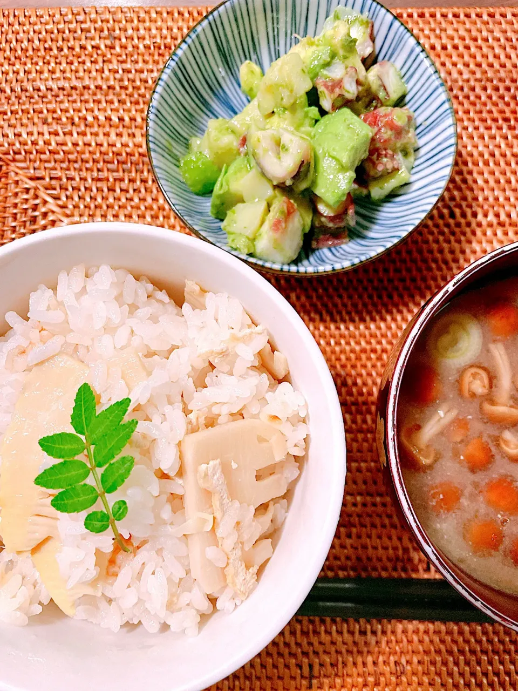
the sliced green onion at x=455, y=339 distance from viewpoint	214 millimeters
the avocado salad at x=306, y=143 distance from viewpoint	239 millimeters
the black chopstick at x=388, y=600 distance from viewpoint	229 millimeters
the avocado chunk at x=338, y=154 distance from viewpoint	237 millimeters
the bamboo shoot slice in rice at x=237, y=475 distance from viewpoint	196 millimeters
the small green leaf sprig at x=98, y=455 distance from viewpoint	188 millimeters
